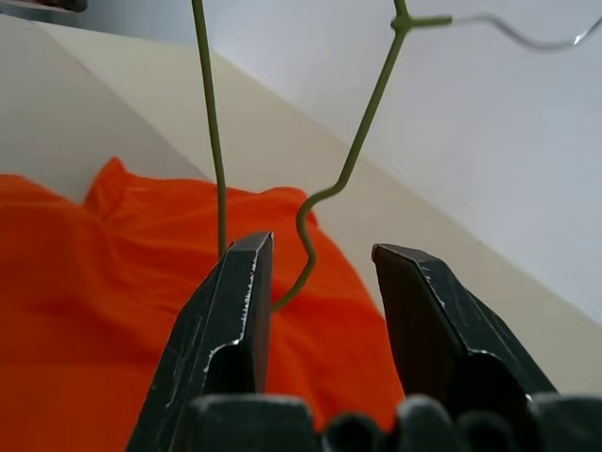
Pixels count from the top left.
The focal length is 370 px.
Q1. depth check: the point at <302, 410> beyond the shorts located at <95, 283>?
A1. Nope

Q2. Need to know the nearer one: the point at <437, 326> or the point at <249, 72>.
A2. The point at <437, 326>

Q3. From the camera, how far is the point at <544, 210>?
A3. 22.1 in

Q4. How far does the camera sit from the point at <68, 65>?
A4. 22.8 in

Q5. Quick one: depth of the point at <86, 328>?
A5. 9.2 in

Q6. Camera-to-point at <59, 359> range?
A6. 8.5 in

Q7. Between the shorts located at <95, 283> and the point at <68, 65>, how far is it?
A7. 19.1 in

